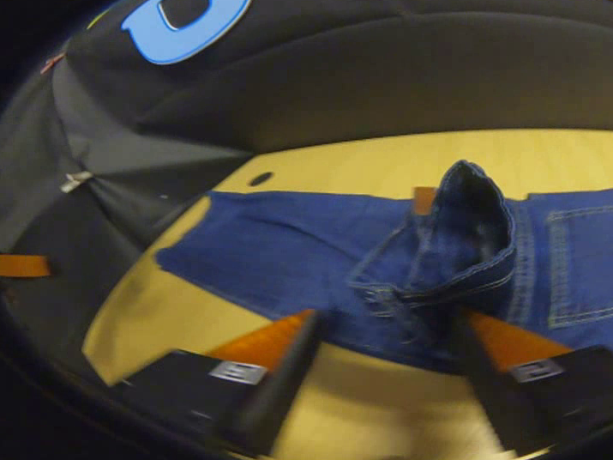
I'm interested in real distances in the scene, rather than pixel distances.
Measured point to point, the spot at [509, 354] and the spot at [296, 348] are 94 millimeters apart.
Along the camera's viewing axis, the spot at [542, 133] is 257 millimeters out.
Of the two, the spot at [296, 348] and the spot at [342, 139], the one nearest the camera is the spot at [296, 348].
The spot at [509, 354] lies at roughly 67 millimeters from the camera.
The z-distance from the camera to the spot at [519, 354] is 64 millimeters.
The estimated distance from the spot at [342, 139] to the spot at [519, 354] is 517 millimeters.
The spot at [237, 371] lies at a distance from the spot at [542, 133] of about 499 millimeters.
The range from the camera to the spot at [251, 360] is 94 millimeters.
